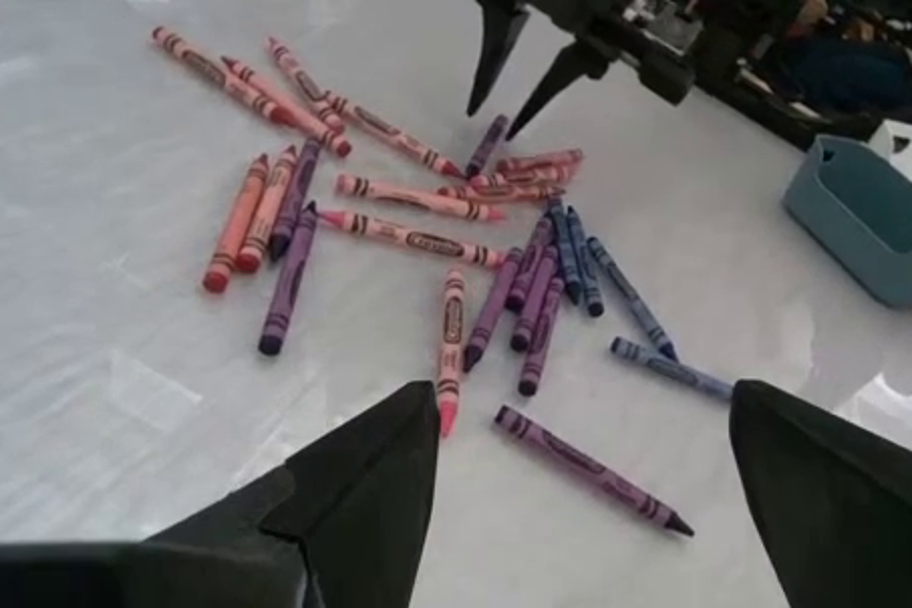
Two claims: the purple crayon seen at [522, 427] is to the left of the reddish crayon seen at [252, 186], or the purple crayon seen at [522, 427] is to the right of the reddish crayon seen at [252, 186], from the camera's view. Which direction appears in the true claim: right or left? Answer: Right
If I put my fingers on the right side of the purple crayon seen at [522, 427], from the camera's view, are they between the purple crayon seen at [522, 427] and the reddish crayon seen at [252, 186]? Answer: No
Would a robot be mistaken if it reported that the pink crayon seen at [379, 230] appears left of the blue crayon seen at [629, 351] in the camera image? Answer: No
If the blue crayon seen at [629, 351] slid sideways at a constant speed, which way, left or right, would get it out of the photo sooner? Answer: Right
